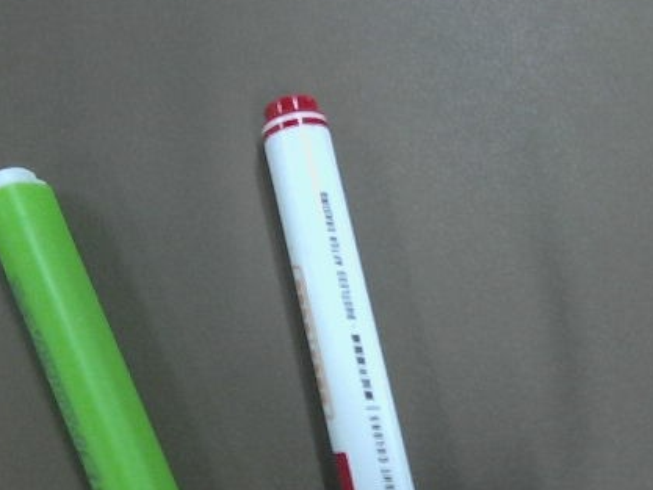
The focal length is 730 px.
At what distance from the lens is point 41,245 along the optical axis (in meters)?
0.159

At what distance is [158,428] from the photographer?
16.2cm

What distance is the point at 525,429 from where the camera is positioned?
0.527 ft

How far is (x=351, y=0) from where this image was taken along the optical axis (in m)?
0.187

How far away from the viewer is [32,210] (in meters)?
0.161

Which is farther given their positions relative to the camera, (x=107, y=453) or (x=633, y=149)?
(x=633, y=149)

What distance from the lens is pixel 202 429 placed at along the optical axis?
0.162m

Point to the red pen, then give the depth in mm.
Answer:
[339, 360], 151 mm

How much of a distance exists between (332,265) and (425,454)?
4.7cm

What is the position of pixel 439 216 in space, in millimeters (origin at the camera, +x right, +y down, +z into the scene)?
(27, -7, 173)

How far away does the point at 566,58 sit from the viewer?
0.598ft

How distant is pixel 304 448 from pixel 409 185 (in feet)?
0.217

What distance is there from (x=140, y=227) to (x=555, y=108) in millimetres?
105

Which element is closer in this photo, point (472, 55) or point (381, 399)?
point (381, 399)

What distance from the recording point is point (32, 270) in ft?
0.513

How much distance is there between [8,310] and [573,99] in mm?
144

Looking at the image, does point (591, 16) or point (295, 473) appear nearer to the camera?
point (295, 473)

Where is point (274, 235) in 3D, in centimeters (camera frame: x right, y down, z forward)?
(-1.2, -0.2, 17.2)
